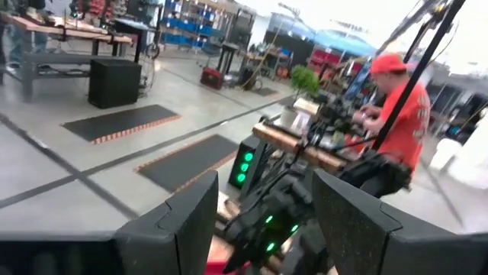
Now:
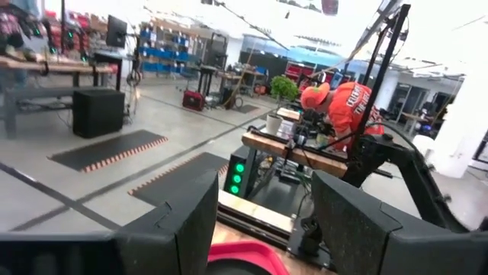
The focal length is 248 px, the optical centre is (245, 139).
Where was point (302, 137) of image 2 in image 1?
[316, 136]
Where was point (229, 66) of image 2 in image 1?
[253, 46]
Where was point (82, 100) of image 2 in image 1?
[99, 69]
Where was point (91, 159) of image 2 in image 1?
[103, 130]
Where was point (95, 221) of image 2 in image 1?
[98, 195]
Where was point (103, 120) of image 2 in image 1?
[118, 91]
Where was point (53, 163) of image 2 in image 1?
[65, 130]
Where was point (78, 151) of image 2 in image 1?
[91, 121]
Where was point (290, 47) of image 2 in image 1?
[319, 31]
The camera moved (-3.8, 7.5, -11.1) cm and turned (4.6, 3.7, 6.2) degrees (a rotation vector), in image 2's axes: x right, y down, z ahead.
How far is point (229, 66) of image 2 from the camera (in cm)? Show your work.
Match in image 1: (253, 46)
Lens distortion: small
With the camera's turn undone = (253, 46) rotated by (-4.6, -3.7, -6.2) degrees = (228, 69)
Disparity in y = 69 − 66 = 3 px, too small to triangulate
Depth ≈ 589.6 cm
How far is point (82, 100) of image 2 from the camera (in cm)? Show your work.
Match in image 1: (99, 69)
Lens distortion: small
With the camera's turn undone = (99, 69) rotated by (-4.6, -3.7, -6.2) degrees = (73, 105)
Disparity in x = 73 − 82 = -9 px, too small to triangulate
Depth ≈ 305.2 cm
